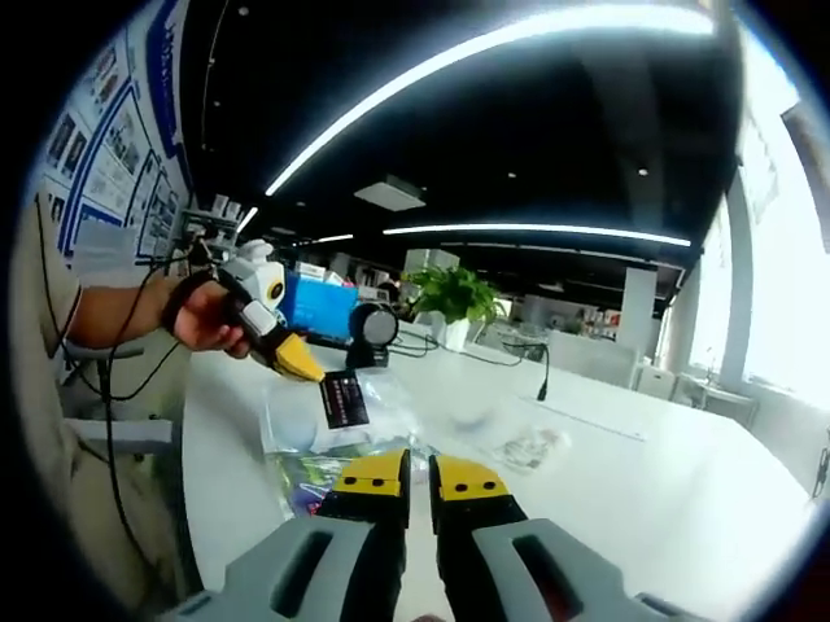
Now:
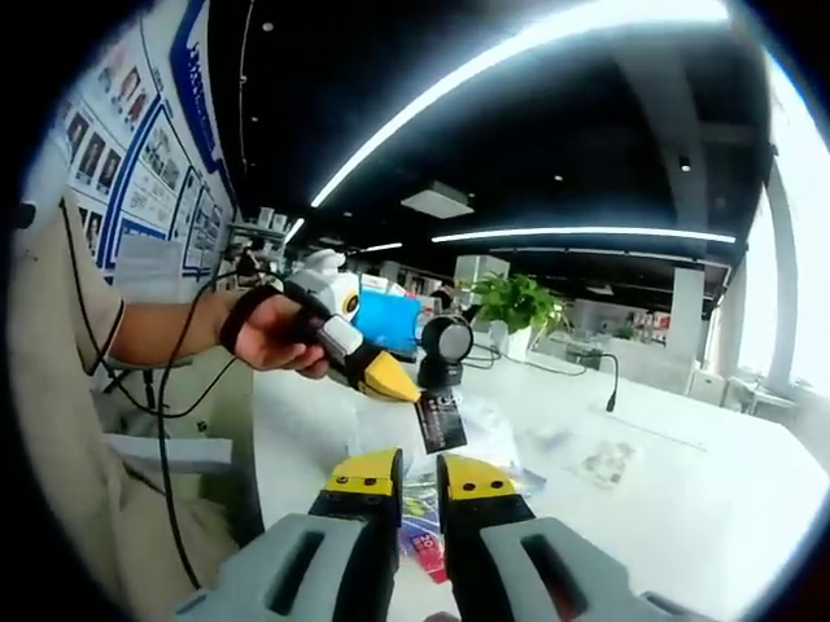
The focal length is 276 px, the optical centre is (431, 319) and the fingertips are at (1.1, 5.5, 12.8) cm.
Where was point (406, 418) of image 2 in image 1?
[311, 395]
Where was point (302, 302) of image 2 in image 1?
[230, 288]
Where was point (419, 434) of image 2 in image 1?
[323, 411]
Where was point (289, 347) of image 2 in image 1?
[217, 329]
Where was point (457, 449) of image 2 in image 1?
[360, 426]
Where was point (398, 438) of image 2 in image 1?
[304, 414]
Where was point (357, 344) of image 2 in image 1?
[271, 326]
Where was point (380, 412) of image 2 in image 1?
[290, 390]
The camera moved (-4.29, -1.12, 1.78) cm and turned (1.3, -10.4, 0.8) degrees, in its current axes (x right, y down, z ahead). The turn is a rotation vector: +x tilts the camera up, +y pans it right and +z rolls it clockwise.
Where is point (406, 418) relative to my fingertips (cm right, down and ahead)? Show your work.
Match in image 1: (311, 395)
Lens distortion: too large to triangulate
Depth ≈ 20.3 cm
Right of the camera ≈ -2.0 cm
Down from the camera ≈ 7.7 cm
From the fingertips = (right, down, depth) - fingertips = (-2.0, 7.7, 20.3) - (1.1, 5.5, 12.8) = (-3.1, 2.2, 7.5) cm
Is that point where the fingertips would close? no
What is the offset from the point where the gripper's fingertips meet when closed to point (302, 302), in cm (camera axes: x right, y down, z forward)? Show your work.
Match in image 1: (230, 288)
Lens distortion: too large to triangulate
Depth ≈ 22.6 cm
Right of the camera ≈ -11.5 cm
Down from the camera ≈ -1.5 cm
From the fingertips = (right, down, depth) - fingertips = (-11.5, -1.5, 22.6) - (1.1, 5.5, 12.8) = (-12.6, -7.0, 9.8) cm
Is that point where the fingertips would close? no
